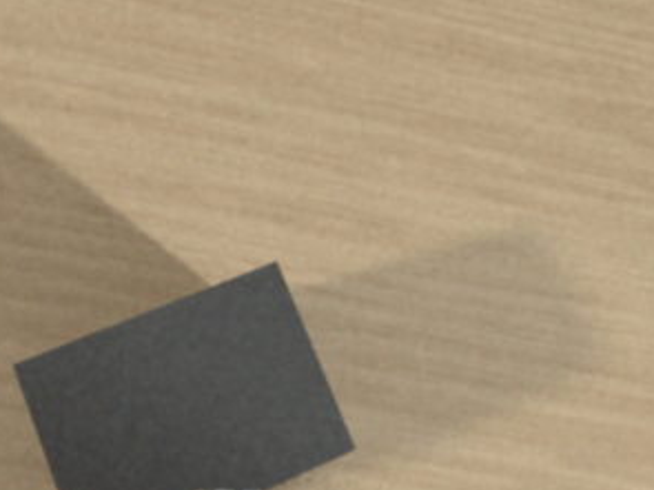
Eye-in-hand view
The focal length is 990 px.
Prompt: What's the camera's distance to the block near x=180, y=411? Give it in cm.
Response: 18.0 cm

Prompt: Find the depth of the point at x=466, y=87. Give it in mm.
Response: 272 mm

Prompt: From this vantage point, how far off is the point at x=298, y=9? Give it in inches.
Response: 10.5 in

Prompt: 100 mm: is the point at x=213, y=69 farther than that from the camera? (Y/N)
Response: Y

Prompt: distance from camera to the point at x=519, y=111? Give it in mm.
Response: 274 mm

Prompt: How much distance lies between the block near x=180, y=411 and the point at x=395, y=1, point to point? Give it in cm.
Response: 14.2 cm

